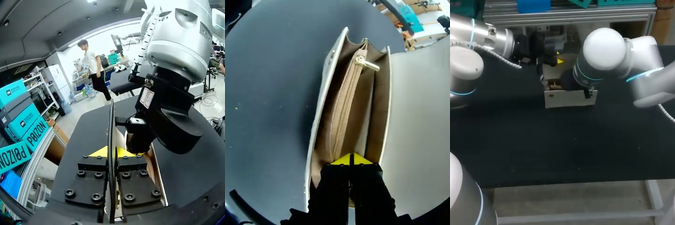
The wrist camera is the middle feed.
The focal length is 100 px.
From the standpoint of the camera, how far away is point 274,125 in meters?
0.146

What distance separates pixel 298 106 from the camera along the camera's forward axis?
6.58 inches

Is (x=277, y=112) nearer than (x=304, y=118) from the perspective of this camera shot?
Yes

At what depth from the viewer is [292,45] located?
15.0cm

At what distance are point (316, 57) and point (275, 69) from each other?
8.3cm

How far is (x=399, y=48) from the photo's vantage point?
355 millimetres

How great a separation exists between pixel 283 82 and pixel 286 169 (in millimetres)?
159

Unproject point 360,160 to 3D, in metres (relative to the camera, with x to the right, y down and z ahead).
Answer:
(0.022, 0.048, 0.088)

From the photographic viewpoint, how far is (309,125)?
0.178 meters

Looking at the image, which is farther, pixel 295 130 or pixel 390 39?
pixel 390 39

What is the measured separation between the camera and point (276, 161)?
144 mm

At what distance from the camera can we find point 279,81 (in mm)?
147

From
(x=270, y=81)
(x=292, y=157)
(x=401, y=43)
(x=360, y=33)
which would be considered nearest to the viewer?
(x=270, y=81)

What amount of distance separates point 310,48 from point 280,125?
157 millimetres

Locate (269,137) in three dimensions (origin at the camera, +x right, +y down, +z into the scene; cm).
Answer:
(-12.0, 4.0, 14.1)

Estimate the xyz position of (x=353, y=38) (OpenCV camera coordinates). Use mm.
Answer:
(36, -207, 217)

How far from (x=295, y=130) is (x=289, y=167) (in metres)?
0.077

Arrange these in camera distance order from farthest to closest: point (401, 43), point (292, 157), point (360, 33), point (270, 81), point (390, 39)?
point (401, 43) → point (390, 39) → point (360, 33) → point (292, 157) → point (270, 81)

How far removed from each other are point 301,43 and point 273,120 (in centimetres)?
15.6

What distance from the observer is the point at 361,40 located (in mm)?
230

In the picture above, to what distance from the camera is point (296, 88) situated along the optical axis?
16.4 centimetres

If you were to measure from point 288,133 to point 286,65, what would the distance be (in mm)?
122

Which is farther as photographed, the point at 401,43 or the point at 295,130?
the point at 401,43
